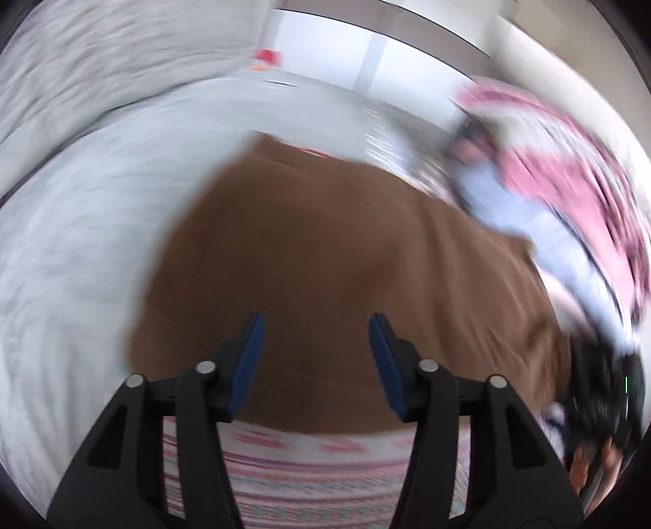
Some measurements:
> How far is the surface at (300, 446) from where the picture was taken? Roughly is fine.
About 0.15 m.
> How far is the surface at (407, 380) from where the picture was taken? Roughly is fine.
About 0.07 m.
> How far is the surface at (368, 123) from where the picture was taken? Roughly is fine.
About 0.70 m.
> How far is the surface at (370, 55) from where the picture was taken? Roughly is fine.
About 1.36 m.
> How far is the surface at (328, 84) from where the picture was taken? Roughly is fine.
About 1.01 m.
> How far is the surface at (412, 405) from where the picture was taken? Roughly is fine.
About 0.06 m.
